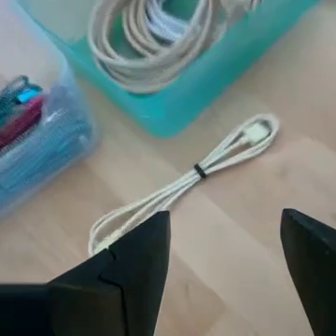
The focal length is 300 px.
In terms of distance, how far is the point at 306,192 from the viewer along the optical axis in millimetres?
226

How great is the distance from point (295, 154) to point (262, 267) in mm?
96

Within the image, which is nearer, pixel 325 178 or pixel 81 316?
pixel 81 316

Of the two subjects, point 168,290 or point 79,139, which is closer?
point 168,290

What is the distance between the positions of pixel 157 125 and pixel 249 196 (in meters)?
0.092

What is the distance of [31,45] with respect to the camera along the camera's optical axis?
14.27 inches

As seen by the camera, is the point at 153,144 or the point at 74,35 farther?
the point at 74,35

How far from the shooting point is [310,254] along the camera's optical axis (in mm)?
79

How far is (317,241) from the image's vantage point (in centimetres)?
7.5

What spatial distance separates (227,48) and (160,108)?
0.221 feet

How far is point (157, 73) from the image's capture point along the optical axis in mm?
267

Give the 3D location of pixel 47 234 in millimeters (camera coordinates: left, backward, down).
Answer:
(97, -253, 53)

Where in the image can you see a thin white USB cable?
[196, 172]

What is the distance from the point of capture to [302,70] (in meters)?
0.277

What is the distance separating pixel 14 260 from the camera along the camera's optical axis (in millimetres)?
248

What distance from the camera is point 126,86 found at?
277 mm

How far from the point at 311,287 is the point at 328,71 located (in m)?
0.254

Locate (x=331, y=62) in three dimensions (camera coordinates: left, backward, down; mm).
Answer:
(-157, -275, -101)
